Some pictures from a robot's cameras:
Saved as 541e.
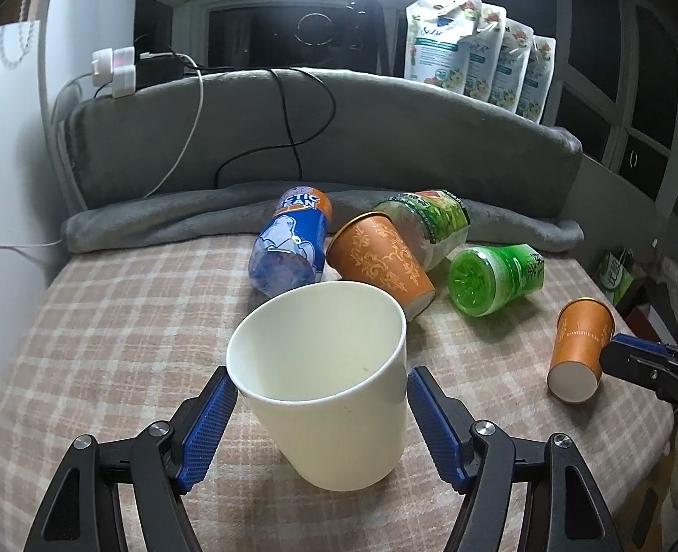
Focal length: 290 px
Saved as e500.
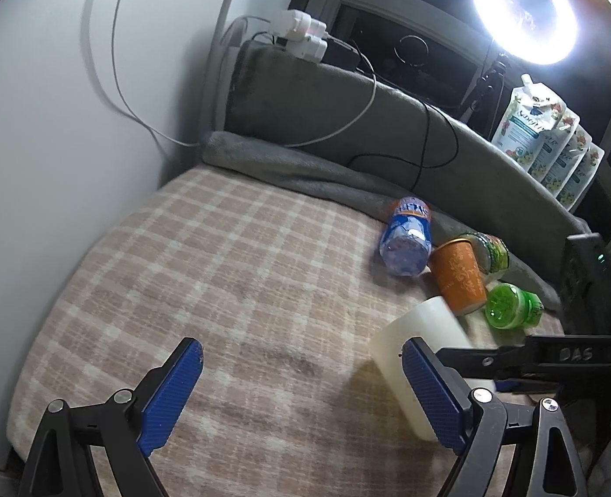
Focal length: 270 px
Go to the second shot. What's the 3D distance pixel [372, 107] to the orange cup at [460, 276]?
Approximately 271 mm.
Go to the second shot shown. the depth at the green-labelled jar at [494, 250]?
Depth: 313 mm.
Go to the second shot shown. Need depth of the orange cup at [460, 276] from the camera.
The camera is 290 mm from the orange cup at [460, 276].
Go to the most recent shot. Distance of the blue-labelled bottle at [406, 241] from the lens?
It's roughly 298 mm from the lens.
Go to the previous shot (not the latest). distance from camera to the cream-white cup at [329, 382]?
The cream-white cup at [329, 382] sits about 151 mm away.
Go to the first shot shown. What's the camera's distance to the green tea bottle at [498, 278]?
The depth is 229 mm.
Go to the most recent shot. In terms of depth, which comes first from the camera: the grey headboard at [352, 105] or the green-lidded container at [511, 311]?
I'd say the green-lidded container.
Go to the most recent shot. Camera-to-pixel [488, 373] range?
The depth is 118 mm.
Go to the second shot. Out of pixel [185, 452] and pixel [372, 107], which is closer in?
It looks like pixel [185, 452] is nearer.
